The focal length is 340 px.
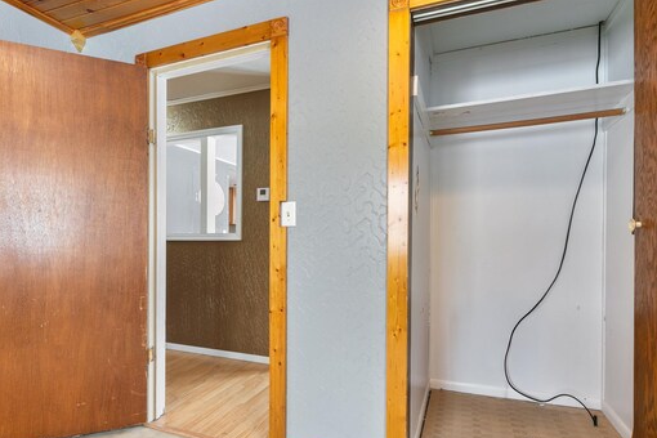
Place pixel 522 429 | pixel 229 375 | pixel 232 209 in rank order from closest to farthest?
1. pixel 522 429
2. pixel 229 375
3. pixel 232 209

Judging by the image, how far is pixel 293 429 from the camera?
151cm

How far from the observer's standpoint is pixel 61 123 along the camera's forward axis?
1764 mm

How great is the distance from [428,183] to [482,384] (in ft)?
4.48

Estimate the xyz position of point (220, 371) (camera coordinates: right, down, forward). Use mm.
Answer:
(-839, 1213, 2661)

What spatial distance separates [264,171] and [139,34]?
1.20 meters

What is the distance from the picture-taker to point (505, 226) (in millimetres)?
2098

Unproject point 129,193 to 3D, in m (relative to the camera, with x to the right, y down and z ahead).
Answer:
(-1.05, -0.13, 1.87)

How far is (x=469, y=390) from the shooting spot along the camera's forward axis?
2124 mm

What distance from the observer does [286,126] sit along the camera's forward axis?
1.57 meters

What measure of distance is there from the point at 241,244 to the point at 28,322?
1.46 m

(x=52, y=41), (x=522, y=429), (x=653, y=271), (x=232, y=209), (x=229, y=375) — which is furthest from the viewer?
(x=232, y=209)

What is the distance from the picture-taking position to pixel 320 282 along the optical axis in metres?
1.49

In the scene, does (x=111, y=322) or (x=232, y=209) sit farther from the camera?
(x=232, y=209)

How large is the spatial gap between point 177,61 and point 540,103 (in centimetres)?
192

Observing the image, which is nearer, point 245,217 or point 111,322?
point 111,322

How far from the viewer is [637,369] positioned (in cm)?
111

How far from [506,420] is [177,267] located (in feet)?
9.38

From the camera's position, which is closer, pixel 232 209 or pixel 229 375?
pixel 229 375

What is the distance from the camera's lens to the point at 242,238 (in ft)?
9.62

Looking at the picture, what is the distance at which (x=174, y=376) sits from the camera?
2.57 metres

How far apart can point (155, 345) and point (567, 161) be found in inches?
104

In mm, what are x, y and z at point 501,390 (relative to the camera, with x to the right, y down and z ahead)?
(1119, 1110, 2052)
